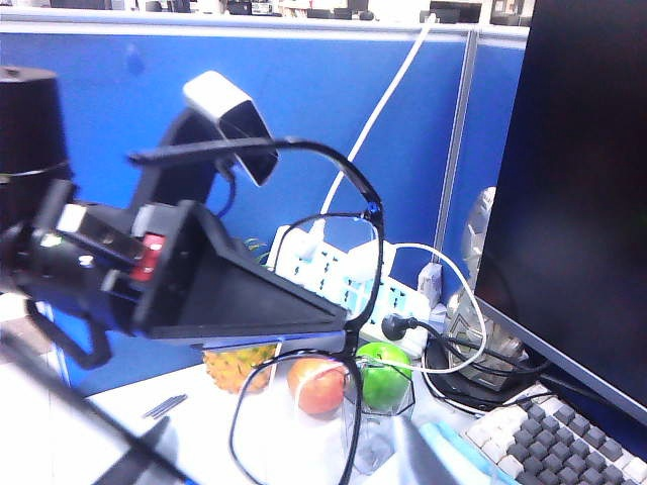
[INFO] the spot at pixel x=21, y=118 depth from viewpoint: 21 cm
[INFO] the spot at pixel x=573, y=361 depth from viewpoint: 44 cm
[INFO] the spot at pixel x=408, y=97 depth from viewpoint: 65 cm
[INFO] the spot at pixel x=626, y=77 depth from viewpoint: 34 cm
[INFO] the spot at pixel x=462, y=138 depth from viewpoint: 71 cm
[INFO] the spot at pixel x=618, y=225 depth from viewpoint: 37 cm
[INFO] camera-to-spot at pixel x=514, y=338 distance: 57 cm
